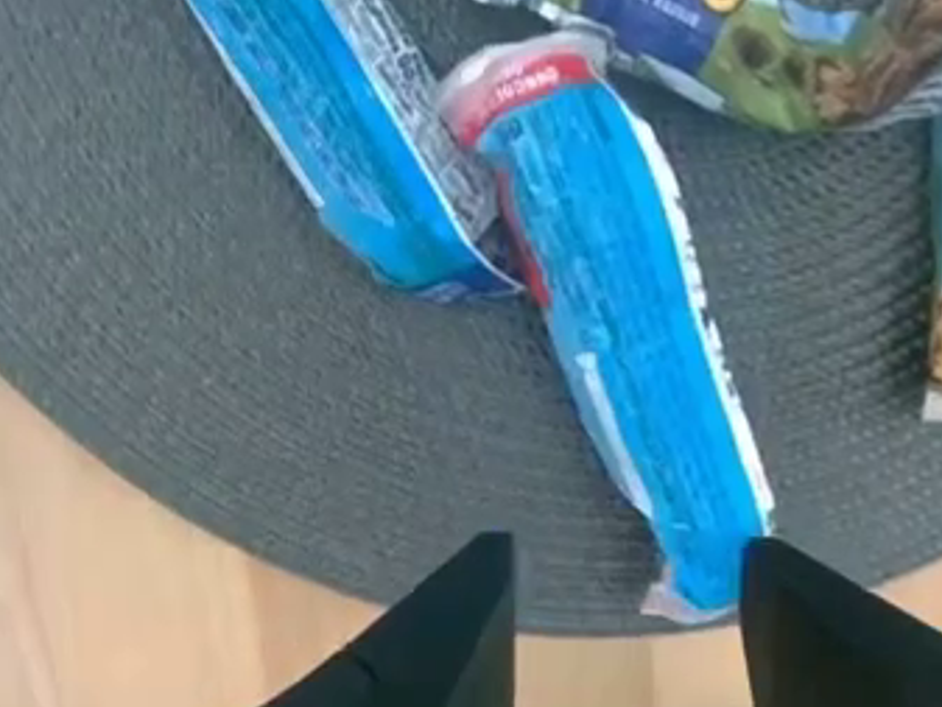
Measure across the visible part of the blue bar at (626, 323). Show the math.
Real size ≈ 3.1 cm
Opposite edges: (554, 354), (706, 291)
Size in the image = sqrt((706 - 554)^2 + (354 - 291)^2) = 165 px
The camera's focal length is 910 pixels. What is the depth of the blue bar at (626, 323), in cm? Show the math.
Distance = focal length * real size / size in the image = 910 * 3.1 / 165 = 17.1 cm
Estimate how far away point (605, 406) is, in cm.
17.1
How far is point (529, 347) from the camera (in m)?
0.205
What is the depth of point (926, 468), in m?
0.230
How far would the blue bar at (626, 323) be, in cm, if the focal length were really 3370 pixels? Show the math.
Distance = focal length * real size / size in the image = 3370 * 3.1 / 165 = 63.3 cm
